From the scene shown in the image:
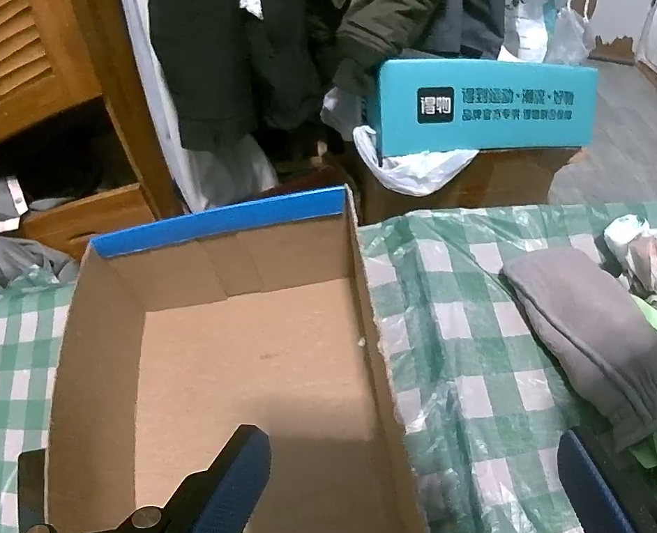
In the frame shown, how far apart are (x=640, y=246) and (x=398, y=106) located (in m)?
0.352

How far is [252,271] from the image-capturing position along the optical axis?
0.374m

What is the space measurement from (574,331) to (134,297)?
0.399 meters

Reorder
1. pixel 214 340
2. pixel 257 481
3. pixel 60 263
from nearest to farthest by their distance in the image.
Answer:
pixel 257 481 < pixel 214 340 < pixel 60 263

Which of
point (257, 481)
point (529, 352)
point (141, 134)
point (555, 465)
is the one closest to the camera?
point (257, 481)

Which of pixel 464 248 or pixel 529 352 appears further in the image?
pixel 464 248

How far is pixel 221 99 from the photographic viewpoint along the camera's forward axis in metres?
0.552

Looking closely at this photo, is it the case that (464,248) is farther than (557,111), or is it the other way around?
(557,111)

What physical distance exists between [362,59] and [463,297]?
335 mm

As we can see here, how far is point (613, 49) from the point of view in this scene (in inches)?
55.62

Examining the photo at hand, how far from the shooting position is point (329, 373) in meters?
0.343

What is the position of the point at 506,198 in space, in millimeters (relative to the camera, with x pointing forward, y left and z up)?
(691, -304, 124)

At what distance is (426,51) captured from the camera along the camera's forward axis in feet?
1.811

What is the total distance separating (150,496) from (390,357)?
0.770ft

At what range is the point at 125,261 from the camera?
0.346 metres

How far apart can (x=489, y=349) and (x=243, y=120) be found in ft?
1.500

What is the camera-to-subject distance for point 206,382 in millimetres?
353

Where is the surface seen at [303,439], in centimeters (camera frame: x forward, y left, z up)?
(31.2, 2.3, -13.2)

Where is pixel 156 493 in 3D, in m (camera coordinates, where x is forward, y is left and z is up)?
(0.296, 0.150, -0.177)

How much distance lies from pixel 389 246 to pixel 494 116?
29.7 cm

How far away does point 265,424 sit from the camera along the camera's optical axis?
1.060ft

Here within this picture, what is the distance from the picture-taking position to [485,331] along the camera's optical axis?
0.341 meters

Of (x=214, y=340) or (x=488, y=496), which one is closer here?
(x=488, y=496)
